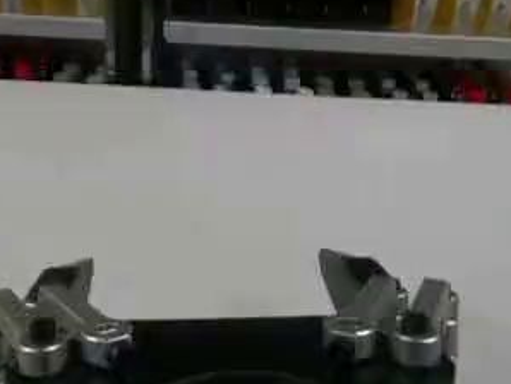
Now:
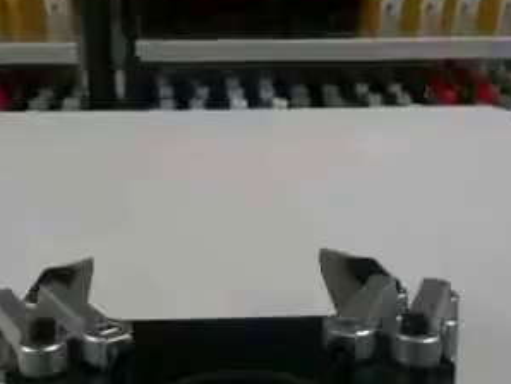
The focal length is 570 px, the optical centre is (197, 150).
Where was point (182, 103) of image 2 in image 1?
[206, 85]
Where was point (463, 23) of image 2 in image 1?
[498, 23]
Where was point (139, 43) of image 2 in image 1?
[168, 24]
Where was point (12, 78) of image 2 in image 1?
[38, 51]
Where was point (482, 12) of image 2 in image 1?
out of view
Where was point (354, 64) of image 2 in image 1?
[383, 58]
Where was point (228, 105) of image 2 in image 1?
[253, 90]
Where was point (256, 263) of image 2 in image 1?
[284, 246]
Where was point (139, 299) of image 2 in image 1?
[166, 273]
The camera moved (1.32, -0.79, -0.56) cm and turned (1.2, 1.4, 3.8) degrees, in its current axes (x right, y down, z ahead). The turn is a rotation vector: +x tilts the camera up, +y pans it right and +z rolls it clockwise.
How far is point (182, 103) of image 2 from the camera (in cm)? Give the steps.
Same point in image 1: (206, 85)
Lens distortion: small
Corrected for the turn = (206, 85) rotated by (-1.2, -1.4, -3.8) degrees = (188, 97)
Disparity in x = 188 - 182 = 6 px, too small to triangulate
Depth ≈ 124.5 cm
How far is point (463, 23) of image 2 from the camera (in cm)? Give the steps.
Same point in image 1: (498, 23)
Lens distortion: small
Corrected for the turn = (498, 23) rotated by (-1.2, -1.4, -3.8) degrees = (471, 18)
Disparity in x = 471 - 463 = 8 px, too small to triangulate
Depth ≈ 107.0 cm
